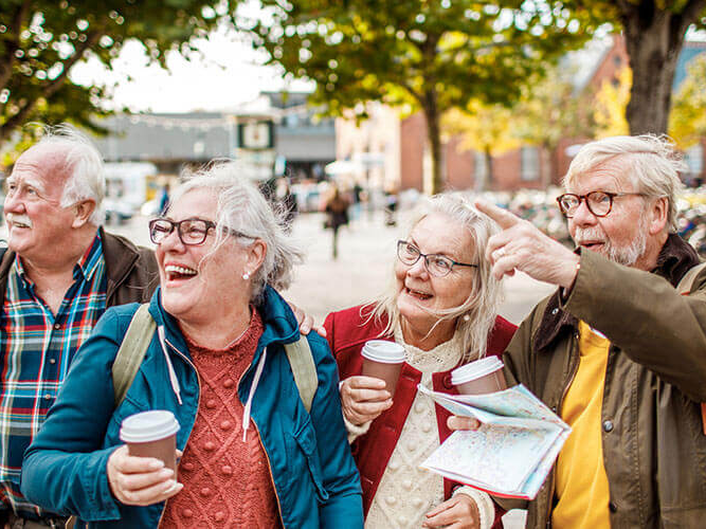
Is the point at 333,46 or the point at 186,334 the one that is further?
the point at 333,46

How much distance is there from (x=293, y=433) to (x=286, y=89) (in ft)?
31.5

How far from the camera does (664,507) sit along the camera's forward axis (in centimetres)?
174

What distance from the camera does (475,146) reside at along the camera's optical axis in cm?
3342

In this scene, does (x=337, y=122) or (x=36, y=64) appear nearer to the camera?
(x=36, y=64)

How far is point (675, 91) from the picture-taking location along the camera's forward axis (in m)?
37.1

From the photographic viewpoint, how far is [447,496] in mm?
2172

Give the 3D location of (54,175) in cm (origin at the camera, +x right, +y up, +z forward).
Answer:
(-105, 32, 243)

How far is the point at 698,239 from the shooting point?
1221 centimetres

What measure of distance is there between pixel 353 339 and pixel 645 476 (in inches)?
40.4

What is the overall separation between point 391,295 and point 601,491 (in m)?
0.92

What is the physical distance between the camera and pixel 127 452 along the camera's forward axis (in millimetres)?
1472

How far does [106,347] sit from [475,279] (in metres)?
1.18

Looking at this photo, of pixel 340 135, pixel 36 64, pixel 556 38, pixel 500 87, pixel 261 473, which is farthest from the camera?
pixel 340 135

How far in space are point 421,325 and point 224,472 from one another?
2.72 feet

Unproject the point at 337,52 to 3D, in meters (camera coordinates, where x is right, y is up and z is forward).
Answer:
(-0.26, 3.44, 11.12)

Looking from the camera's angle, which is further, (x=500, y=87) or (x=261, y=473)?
(x=500, y=87)

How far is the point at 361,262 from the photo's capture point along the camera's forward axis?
49.4 ft

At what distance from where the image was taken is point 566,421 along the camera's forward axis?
6.59ft

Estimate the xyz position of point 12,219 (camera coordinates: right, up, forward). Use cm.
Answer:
(-116, 15, 235)

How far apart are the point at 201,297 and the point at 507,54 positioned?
1201cm

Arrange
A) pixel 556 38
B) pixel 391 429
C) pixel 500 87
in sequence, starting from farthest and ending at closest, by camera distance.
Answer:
1. pixel 500 87
2. pixel 556 38
3. pixel 391 429

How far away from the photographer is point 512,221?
5.31ft
